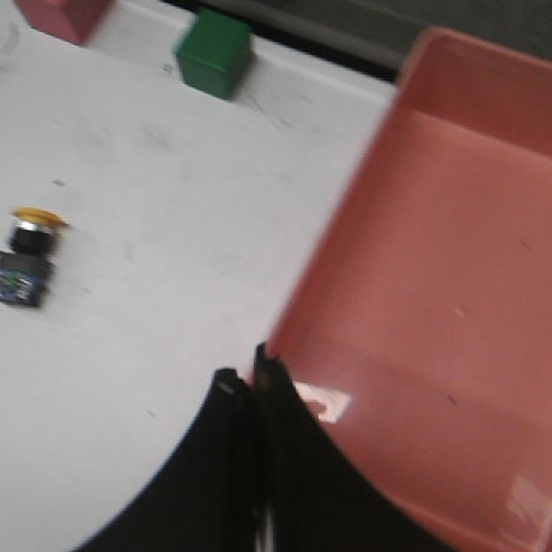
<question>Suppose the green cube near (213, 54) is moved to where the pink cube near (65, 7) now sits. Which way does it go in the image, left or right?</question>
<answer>left</answer>
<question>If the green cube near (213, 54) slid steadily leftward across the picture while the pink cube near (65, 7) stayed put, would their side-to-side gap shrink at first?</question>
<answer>yes</answer>
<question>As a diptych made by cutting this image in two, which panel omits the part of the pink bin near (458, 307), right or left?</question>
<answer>left</answer>
